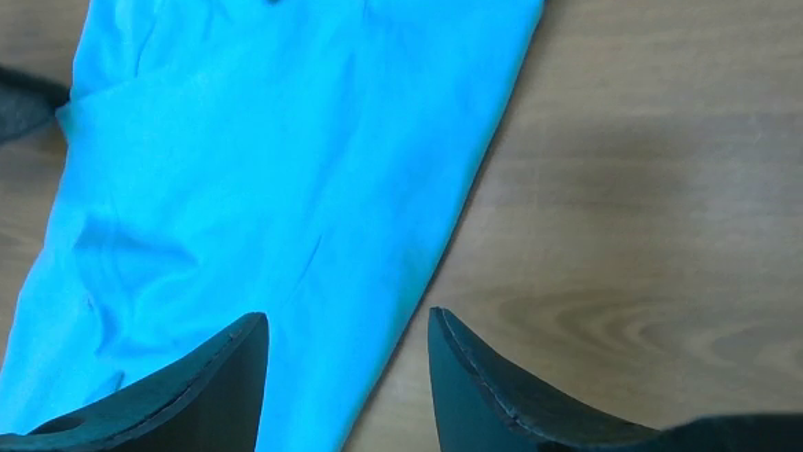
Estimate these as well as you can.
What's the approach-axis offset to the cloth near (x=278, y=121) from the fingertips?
11.9 cm
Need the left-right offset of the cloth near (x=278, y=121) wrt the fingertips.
3.3 cm to the left
